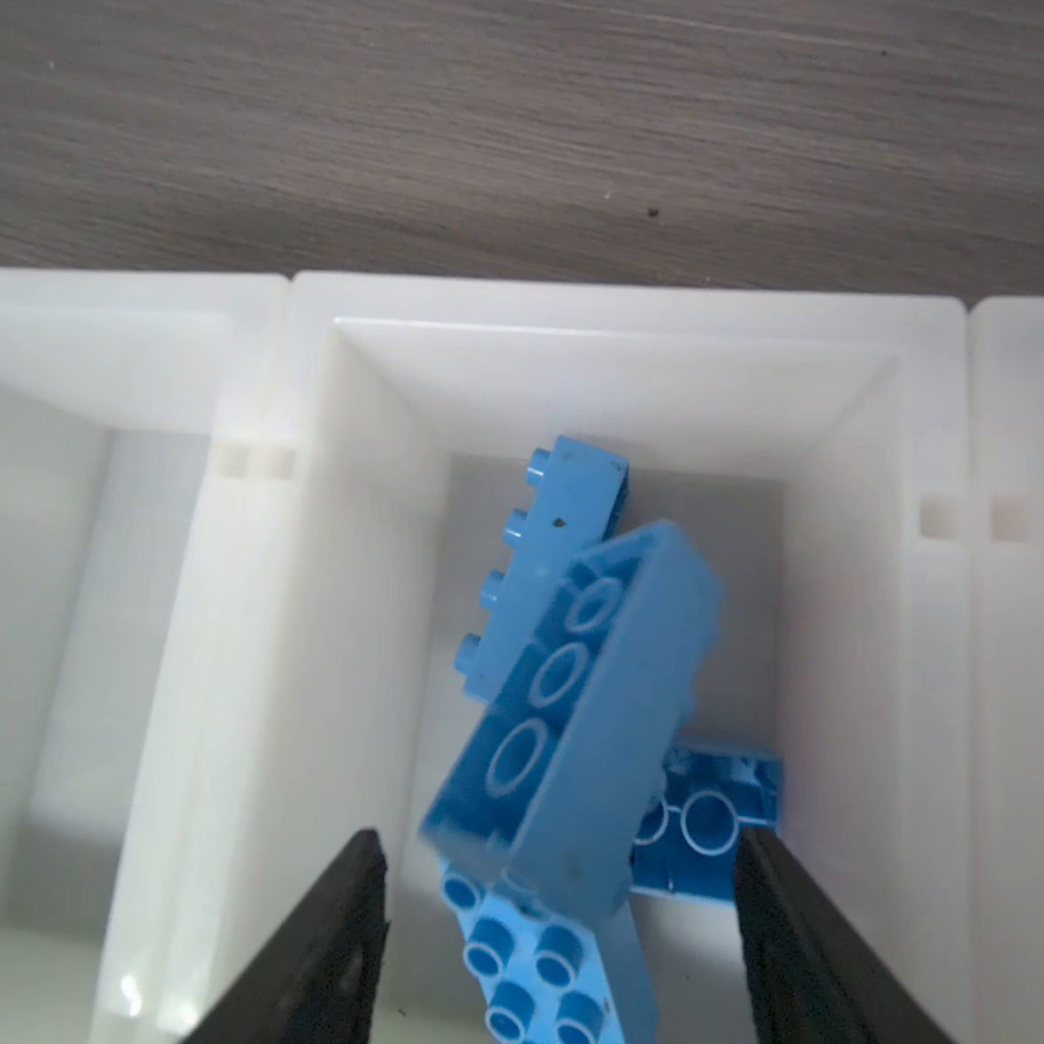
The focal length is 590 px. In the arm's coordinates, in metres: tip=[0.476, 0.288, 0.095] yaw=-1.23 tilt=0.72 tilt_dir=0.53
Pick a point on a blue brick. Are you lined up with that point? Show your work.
Blue brick: at (722, 784)
Spot straight below the gripper: (602, 779)
Error right in the picture ≈ 0.030 m
Error up in the picture ≈ 0.003 m
Picture right, in the arm's axes = (cos(yaw), sin(yaw)) = (cos(-1.23), sin(-1.23)) = (0.334, -0.942)
Picture up, in the arm's axes = (-sin(yaw), cos(yaw)) = (0.942, 0.334)
Move = error right × picture right + error up × picture up = 0.030 × (0.334, -0.942) + 0.003 × (0.942, 0.334) = (0.013, -0.027) m
Goal = tip + move = (0.476, 0.288) + (0.013, -0.027) = (0.489, 0.261) m
Length of the move = √(0.013² + (-0.027)²) = 0.030 m
Lined up (within 0.02 m)? 0.030 ≥ 0.02, so no
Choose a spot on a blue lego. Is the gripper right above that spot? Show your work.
Blue lego: at (575, 475)
Spot straight below the gripper: (602, 779)
Error right in the picture ≈ -0.002 m
Error up in the picture ≈ 0.070 m
Picture right, in the arm's axes = (cos(yaw), sin(yaw)) = (cos(-1.23), sin(-1.23)) = (0.334, -0.942)
Picture up, in the arm's axes = (-sin(yaw), cos(yaw)) = (0.942, 0.334)
Move = error right × picture right + error up × picture up = -0.002 × (0.334, -0.942) + 0.070 × (0.942, 0.334) = (0.065, 0.025) m
Goal = tip + move = (0.476, 0.288) + (0.065, 0.025) = (0.541, 0.313) m
Length of the move = √(0.065² + 0.025²) = 0.070 m
Lined up (within 0.02 m)? 0.070 ≥ 0.02, so no
